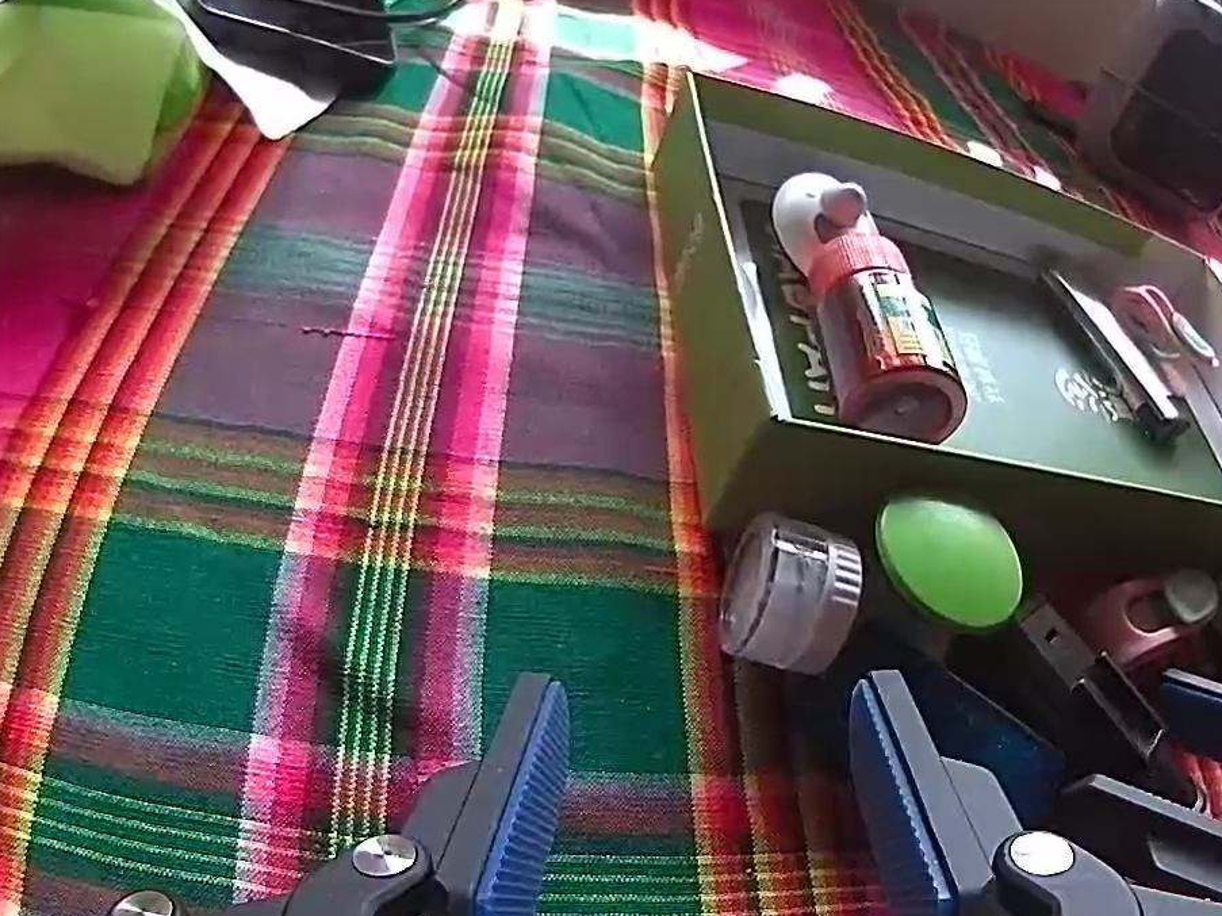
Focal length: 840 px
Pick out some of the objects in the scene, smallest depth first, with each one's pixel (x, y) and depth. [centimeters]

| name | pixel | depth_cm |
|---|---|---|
| green round lid | [957, 564] | 15.0 |
| pink bottle | [1136, 623] | 18.0 |
| red bottle | [892, 370] | 18.0 |
| pink scissors | [1145, 310] | 28.6 |

